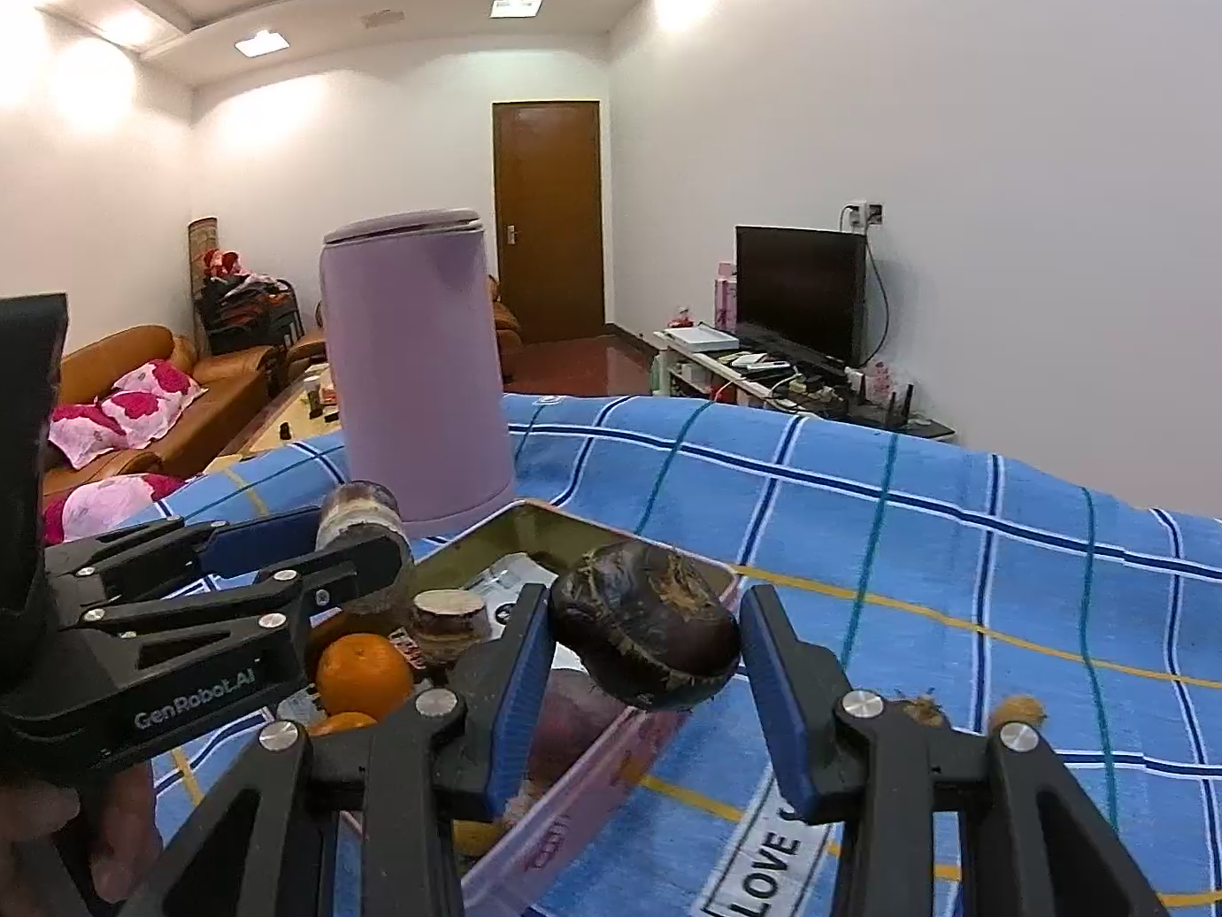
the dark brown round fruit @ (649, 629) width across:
4.0 cm.
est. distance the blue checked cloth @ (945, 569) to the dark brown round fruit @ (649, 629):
27.0 cm.
